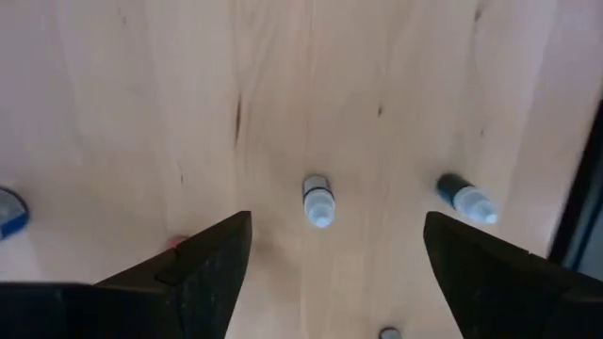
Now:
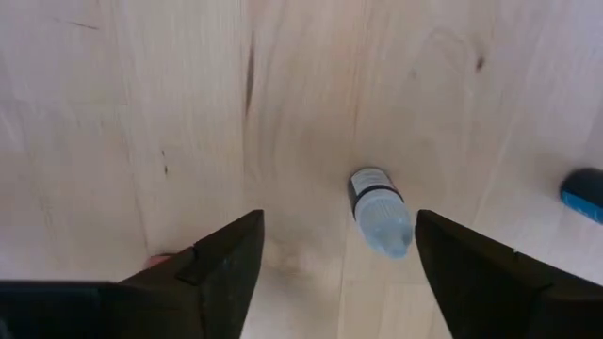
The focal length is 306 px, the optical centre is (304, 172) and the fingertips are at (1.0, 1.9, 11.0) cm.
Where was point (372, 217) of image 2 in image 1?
[314, 206]
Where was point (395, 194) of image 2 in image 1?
[328, 192]
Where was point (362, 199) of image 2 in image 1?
[308, 194]
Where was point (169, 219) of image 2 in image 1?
[183, 213]
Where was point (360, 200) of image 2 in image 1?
[307, 195]
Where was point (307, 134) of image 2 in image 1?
[276, 153]
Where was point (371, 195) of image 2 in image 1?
[313, 192]
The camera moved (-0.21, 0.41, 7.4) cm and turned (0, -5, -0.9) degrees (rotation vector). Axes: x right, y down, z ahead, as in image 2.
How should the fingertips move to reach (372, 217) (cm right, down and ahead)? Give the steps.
Same point in image 1: (314, 206)
Lens distortion: small
With the camera's turn undone = (314, 206) rotated by (0, 5, 0.9) degrees = (340, 207)
Shift in x = 340 − 372 = -32 px
Pixels from centre = 340 − 304 = 36 px
Depth = (focal length × move right − pixels from centre × move ahead) / shift = (306 × (-0.21) − 36 × 7.4) / (-32) = (-64.26 − 266.4) / (-32) = -330.66 / (-32) = 10.3 cm
Right of the camera = (x − centre x) × depth / focal length = (372 − 304) × 10.3 / 306 = 2.3 cm
Down from the camera = (y − centre y) × depth / focal length = (217 − 172) × 10.3 / 306 = 1.5 cm
Offset = (right, down, depth) − fingertips = (2.3, 1.5, 10.3) − (1.0, 1.9, 11.0) = (1.3, -0.4, -0.7) cm
Between the fingers? yes
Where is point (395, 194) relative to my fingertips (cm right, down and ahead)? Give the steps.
Same point in image 1: (328, 192)
Lens distortion: small
With the camera's turn undone = (328, 192) rotated by (0, 5, 0.9) degrees = (355, 193)
Shift in x = 355 − 395 = -40 px
Pixels from centre = 355 − 304 = 51 px
Depth = (focal length × move right − pixels from centre × move ahead) / shift = (306 × (-0.21) − 51 × 7.4) / (-40) = (-64.26 − 377.4) / (-40) = -441.66 / (-40) = 11.0 cm
Right of the camera = (x − centre x) × depth / focal length = (395 − 304) × 11.0 / 306 = 3.3 cm
Down from the camera = (y − centre y) × depth / focal length = (194 − 172) × 11.0 / 306 = 0.8 cm
Offset = (right, down, depth) − fingertips = (3.3, 0.8, 11.0) − (1.0, 1.9, 11.0) = (2.3, -1.1, 0.0) cm
Between the fingers? maybe
